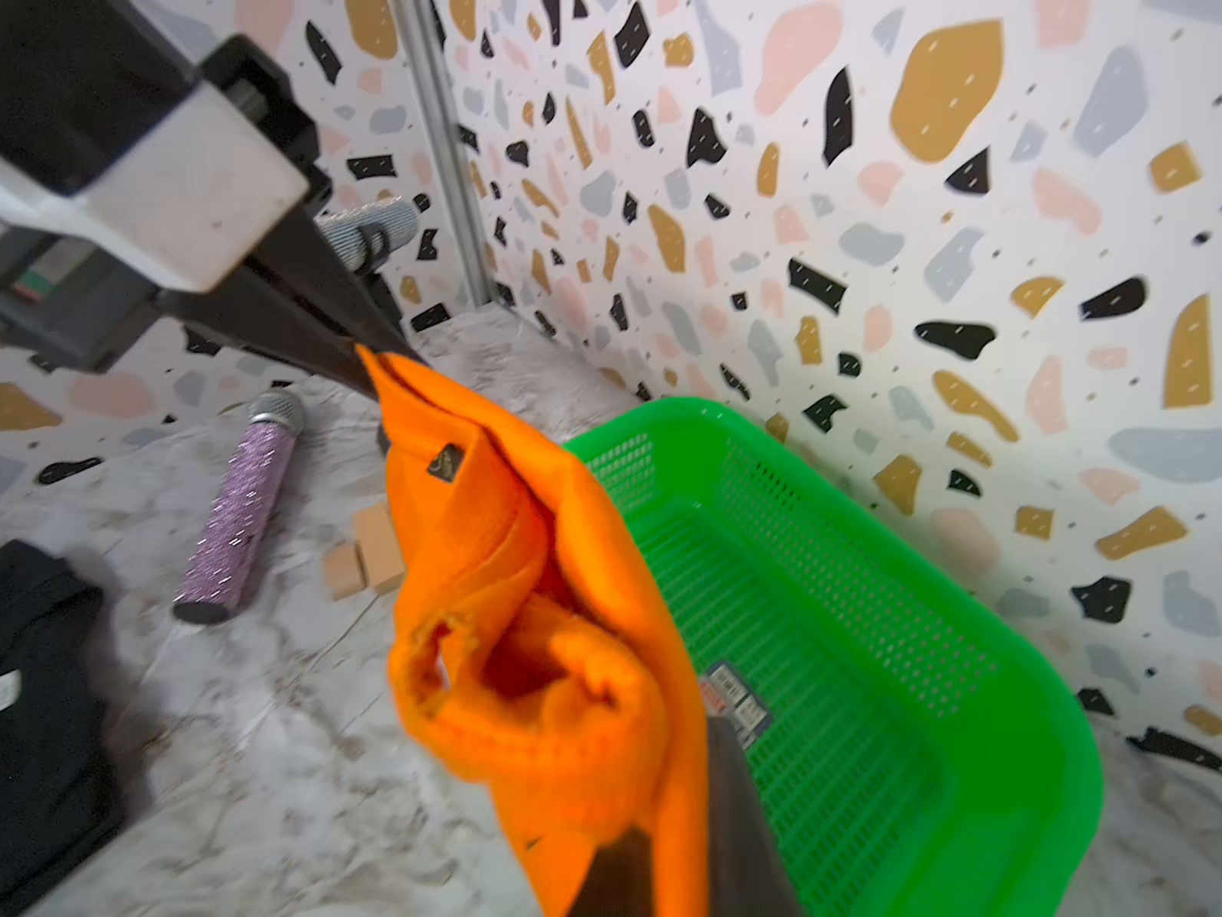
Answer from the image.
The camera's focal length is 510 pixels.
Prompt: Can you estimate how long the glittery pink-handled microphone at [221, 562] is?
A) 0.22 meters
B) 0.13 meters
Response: A

